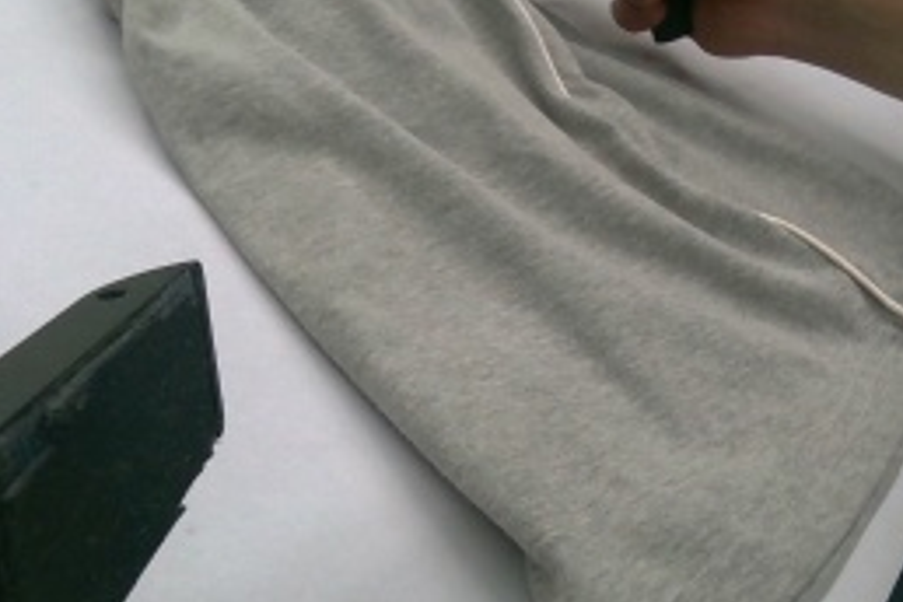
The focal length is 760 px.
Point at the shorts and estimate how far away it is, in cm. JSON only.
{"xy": [523, 257], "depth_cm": 24.9}
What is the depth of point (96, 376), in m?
0.070
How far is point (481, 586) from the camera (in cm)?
17.0
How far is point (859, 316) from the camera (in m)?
0.285
